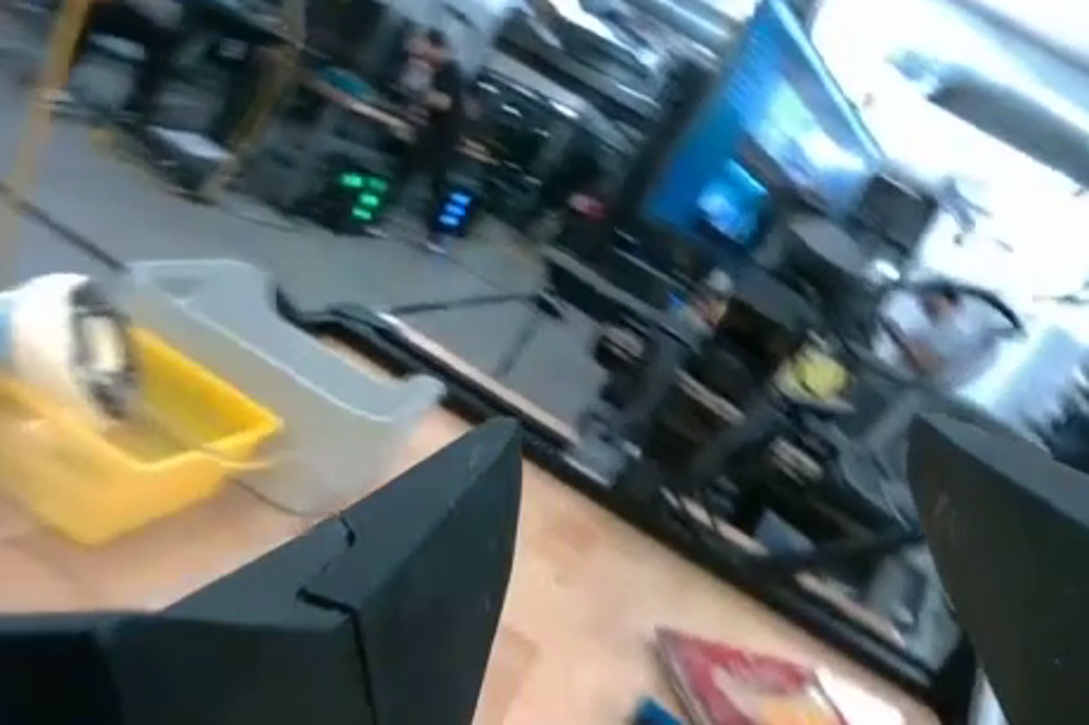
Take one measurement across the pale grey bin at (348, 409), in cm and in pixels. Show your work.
Physical span ≈ 19.0 cm
Edge pixels: (124, 296), (388, 463)
Span in the image = sqrt((388 - 124)^2 + (463 - 296)^2) = 312 px
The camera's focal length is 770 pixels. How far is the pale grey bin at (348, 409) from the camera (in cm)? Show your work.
Depth = focal length * physical span / span in the image = 770 * 19.0 / 312 = 46.9 cm
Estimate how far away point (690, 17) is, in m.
4.85
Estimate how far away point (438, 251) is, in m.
5.21
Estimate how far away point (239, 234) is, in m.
3.59
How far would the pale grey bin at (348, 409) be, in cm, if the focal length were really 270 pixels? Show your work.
Depth = focal length * physical span / span in the image = 270 * 19.0 / 312 = 16.4 cm
